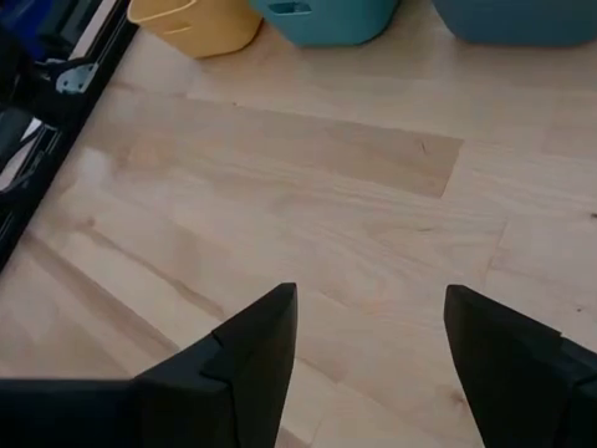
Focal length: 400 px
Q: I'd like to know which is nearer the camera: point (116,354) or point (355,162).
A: point (355,162)
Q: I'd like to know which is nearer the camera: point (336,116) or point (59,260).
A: point (336,116)
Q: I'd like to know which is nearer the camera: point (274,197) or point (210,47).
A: point (274,197)
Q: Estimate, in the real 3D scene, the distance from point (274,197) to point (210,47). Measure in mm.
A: 220
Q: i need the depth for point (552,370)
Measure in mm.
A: 59
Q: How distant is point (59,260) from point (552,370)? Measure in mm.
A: 575
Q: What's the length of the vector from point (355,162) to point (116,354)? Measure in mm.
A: 294
